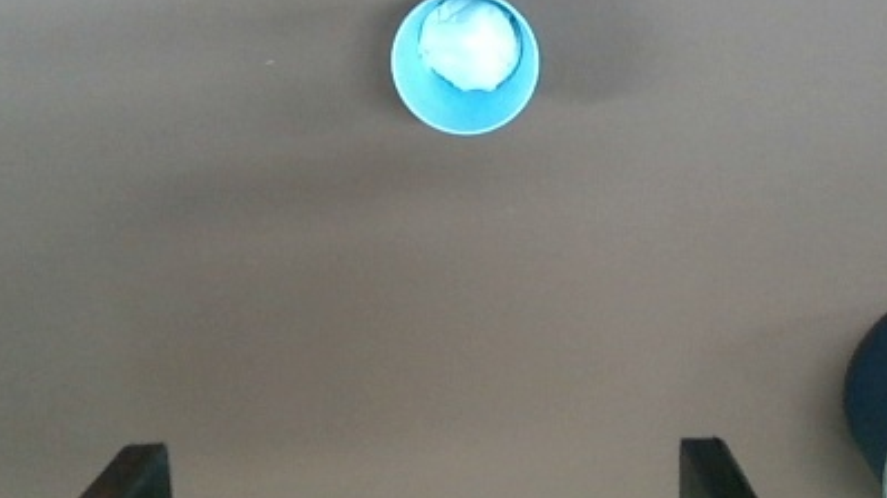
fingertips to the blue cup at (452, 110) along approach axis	0.35m
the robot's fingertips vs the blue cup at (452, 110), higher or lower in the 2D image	lower
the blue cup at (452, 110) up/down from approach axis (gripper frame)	up by 0.04m
